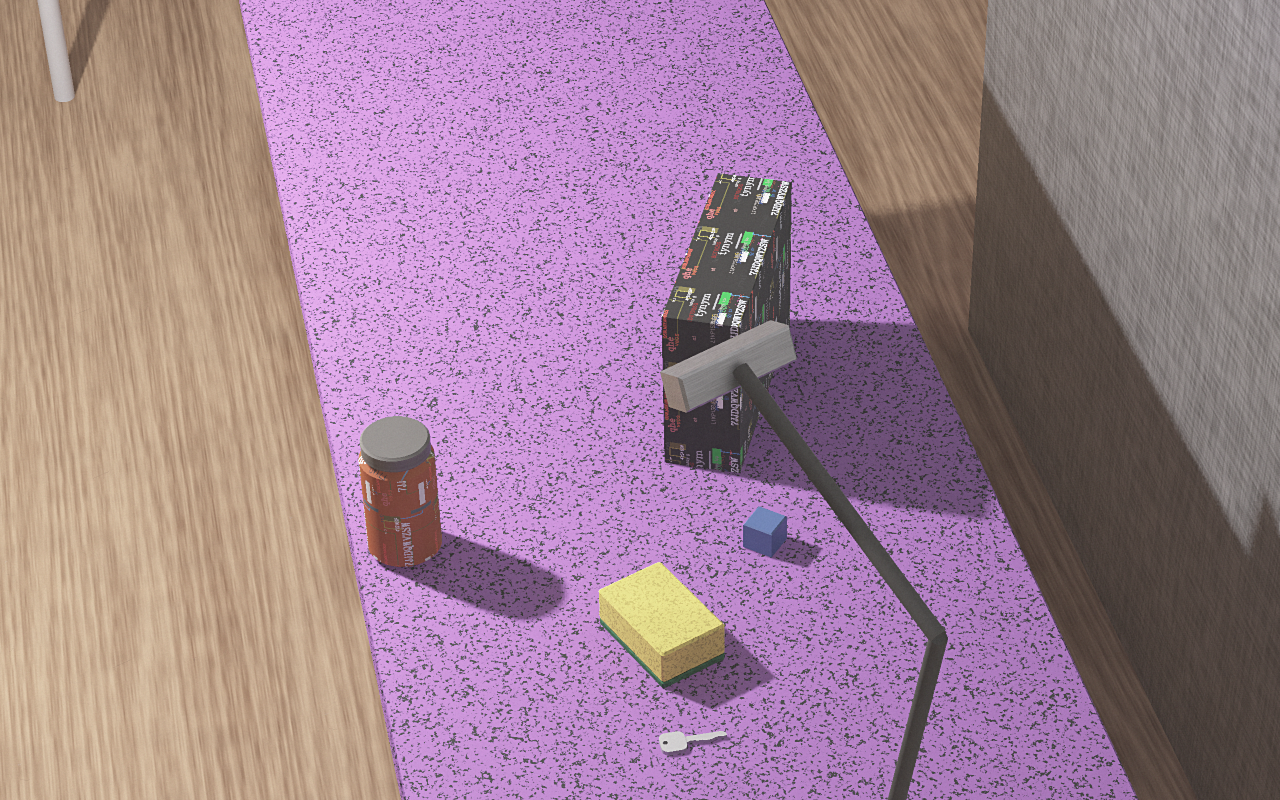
**Question:** the camera and the jar seen at (400, 491) less than 3 metres apart?
**Answer:** yes

**Question:** Depth of the key seen at (681, 741) from the viewer? [meters]
**Answer:** 2.23 metres

**Question:** From this vantage point, how far off is pixel (655, 648)? [meters]
**Answer:** 2.26 metres

**Question:** Does the block seen at (765, 531) lie beyond 1 metre of the camera?
**Answer:** yes

